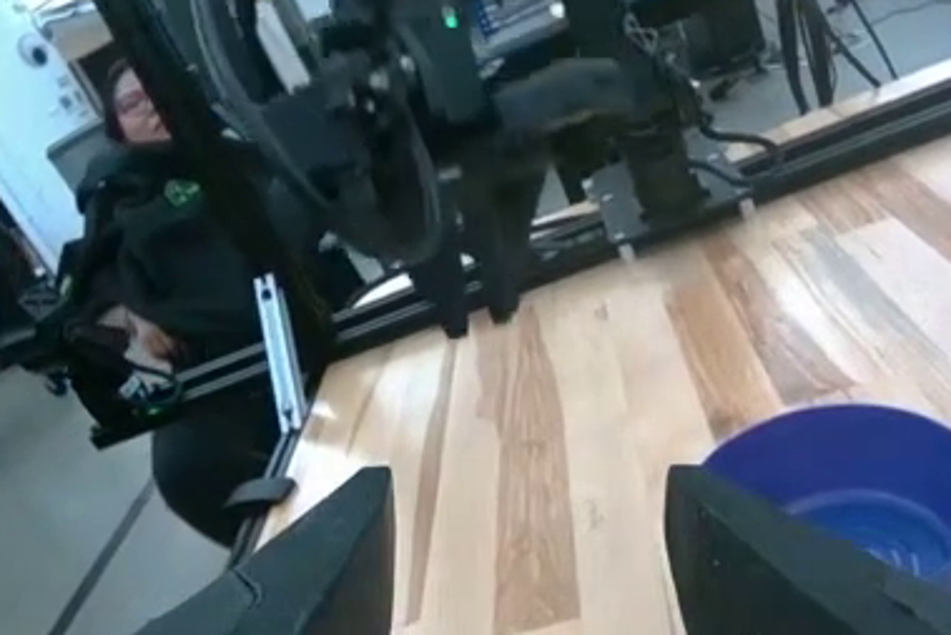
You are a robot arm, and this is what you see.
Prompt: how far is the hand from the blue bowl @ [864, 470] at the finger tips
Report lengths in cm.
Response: 31.6 centimetres

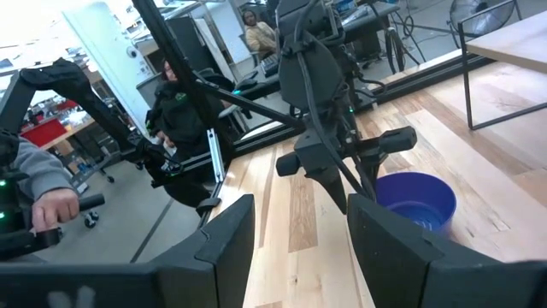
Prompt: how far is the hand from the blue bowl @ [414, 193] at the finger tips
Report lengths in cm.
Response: 31.5 centimetres

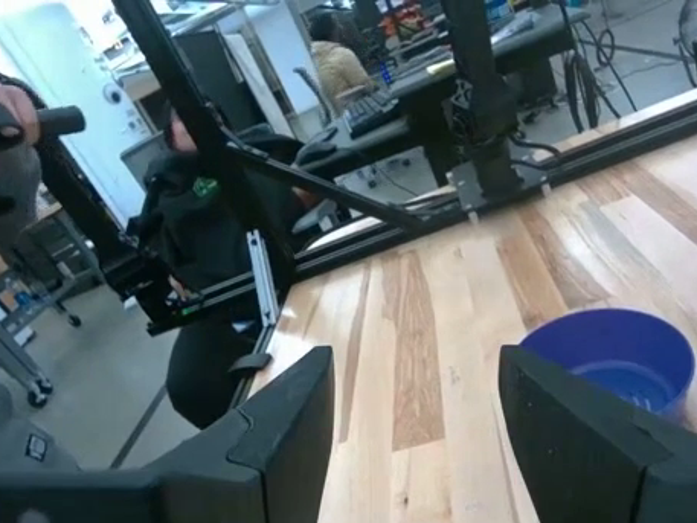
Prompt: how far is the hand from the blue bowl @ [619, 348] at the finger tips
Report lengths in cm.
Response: 31.5 centimetres

